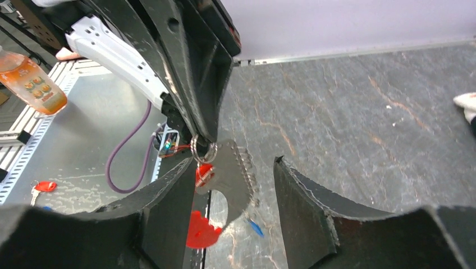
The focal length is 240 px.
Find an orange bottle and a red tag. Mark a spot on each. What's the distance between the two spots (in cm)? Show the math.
Orange bottle: pixel (23, 78), depth ≈ 56.7 cm
Red tag: pixel (45, 186), depth ≈ 53.1 cm
Gap across the image ≈ 26.0 cm
Depth gap = 56.7 - 53.1 = 3.6 cm
Distance = √(gap across the image² + depth gap²) = √(26.0² + 3.6²) = 26.2 cm
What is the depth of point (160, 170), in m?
0.515
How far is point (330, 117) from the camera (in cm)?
53.2
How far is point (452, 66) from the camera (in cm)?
56.4
